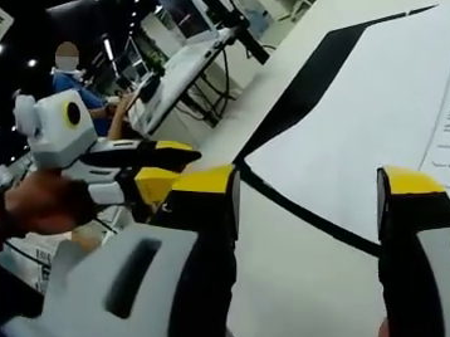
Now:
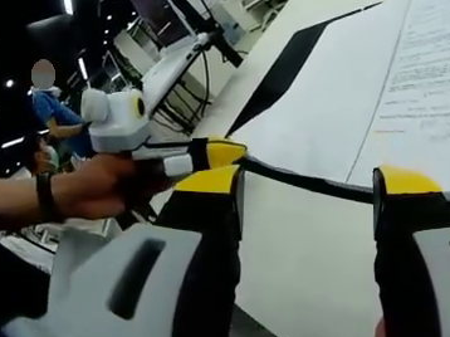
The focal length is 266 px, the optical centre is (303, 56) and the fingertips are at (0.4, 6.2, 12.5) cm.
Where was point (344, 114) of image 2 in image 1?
[386, 151]
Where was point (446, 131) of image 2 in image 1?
out of view
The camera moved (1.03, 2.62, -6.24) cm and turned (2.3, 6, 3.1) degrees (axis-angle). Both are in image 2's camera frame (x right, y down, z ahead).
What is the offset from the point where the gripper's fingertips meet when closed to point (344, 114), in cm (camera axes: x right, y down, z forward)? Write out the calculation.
Match in image 1: (386, 151)
Lens distortion: too large to triangulate
Depth ~ 28.2 cm
Right of the camera ~ 4.5 cm
Down from the camera ~ 6.4 cm
From the fingertips = (right, down, depth) - fingertips = (4.5, 6.4, 28.2) - (0.4, 6.2, 12.5) = (4.1, 0.2, 15.7) cm
Between the fingers? no
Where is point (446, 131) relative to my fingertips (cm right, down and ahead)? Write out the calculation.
Match in image 1: out of view, so can't triangulate
Depth ~ 18.1 cm
Right of the camera ~ 11.3 cm
Down from the camera ~ 5.9 cm
From the fingertips = (right, down, depth) - fingertips = (11.3, 5.9, 18.1) - (0.4, 6.2, 12.5) = (10.9, -0.3, 5.6) cm
Between the fingers? no
